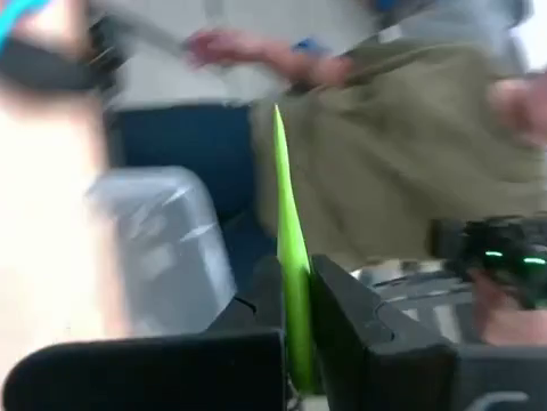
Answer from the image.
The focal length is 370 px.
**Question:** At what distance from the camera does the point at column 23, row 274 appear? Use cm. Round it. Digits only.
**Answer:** 32

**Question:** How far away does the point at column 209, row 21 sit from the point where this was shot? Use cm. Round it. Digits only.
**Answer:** 221

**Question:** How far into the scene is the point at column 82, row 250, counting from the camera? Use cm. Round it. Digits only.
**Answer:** 37

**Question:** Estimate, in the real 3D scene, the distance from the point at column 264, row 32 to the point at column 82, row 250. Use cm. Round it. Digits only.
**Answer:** 272

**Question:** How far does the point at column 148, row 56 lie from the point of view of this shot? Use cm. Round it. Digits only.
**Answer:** 171

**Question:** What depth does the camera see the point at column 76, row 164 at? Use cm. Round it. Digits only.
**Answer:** 39

